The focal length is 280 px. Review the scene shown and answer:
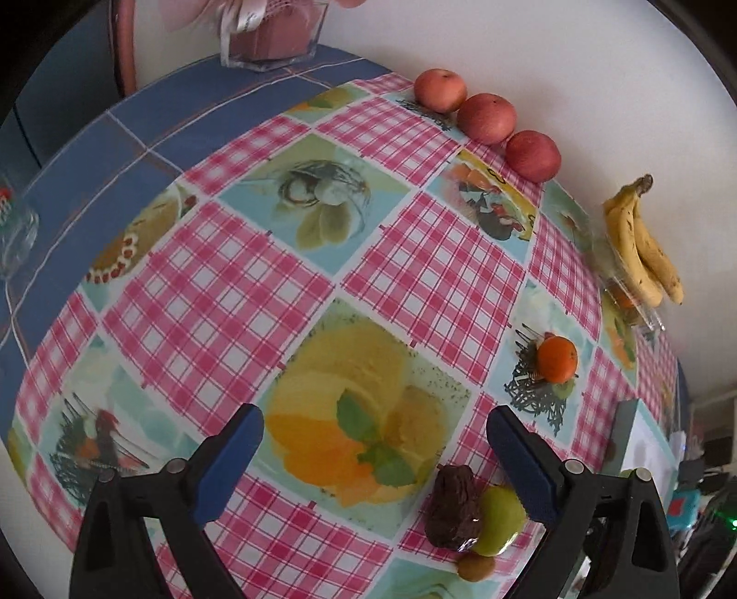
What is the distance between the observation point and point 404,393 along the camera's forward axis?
0.171 metres

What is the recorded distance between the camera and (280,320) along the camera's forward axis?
164mm

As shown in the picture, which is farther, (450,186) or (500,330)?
(450,186)

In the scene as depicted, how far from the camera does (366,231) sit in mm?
200

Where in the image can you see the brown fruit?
[452,507]

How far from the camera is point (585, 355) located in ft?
0.751

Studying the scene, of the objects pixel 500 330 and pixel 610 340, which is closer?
pixel 500 330

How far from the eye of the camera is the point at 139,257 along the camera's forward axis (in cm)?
14.6

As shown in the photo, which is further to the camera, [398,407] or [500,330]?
[500,330]

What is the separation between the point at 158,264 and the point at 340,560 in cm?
22.4

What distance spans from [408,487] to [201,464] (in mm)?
128

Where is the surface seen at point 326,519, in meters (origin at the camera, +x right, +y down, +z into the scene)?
(-0.027, 0.112, 0.134)

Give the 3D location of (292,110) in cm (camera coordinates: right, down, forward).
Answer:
(-8.6, -22.6, 22.7)

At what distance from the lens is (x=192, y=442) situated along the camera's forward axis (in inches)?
4.97

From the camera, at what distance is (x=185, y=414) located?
5.12 inches

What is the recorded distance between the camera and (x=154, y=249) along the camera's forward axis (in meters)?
0.151

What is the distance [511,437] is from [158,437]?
0.589 ft

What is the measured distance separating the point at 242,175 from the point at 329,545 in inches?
10.58

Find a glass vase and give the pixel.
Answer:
(272, 36)
